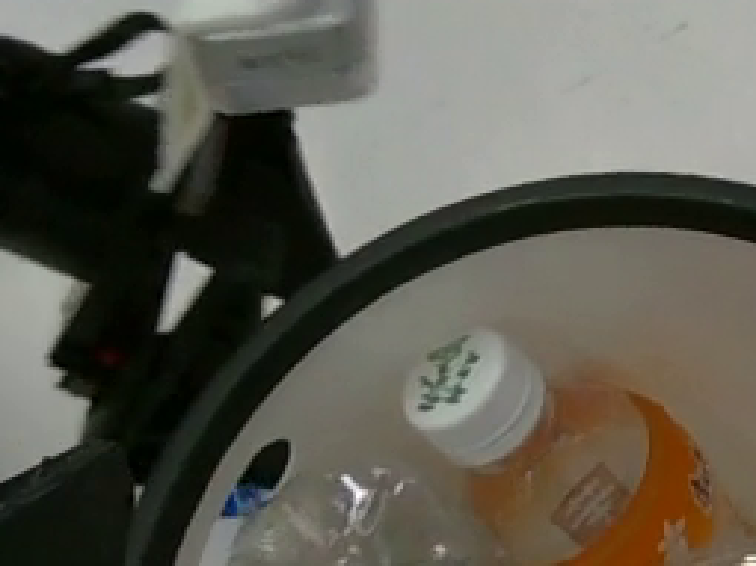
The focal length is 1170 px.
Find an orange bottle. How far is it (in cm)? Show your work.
Position in the image: (588, 481)
Edges: (484, 517), (654, 403)
Apparent span = √((654 - 484)² + (517 - 403)²) = 205 px
True span ≈ 5.0 cm
Distance from the camera = focal length × true span / apparent span = 1170 × 5.0 / 205 = 28.5 cm
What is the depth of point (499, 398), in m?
0.265
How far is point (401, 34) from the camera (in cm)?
59.1
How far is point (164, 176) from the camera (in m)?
0.324
